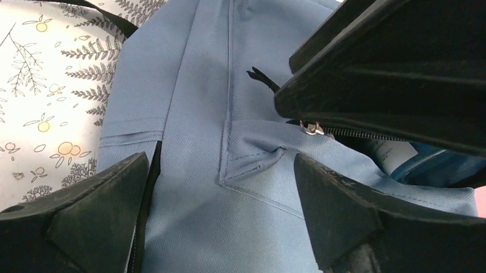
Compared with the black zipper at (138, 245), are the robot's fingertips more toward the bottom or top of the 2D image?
Top
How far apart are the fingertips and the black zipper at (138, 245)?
6.1 cm
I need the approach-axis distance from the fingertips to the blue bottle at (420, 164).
2.5 cm
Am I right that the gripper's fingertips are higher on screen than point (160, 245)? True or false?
True
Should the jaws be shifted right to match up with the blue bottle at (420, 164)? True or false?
True
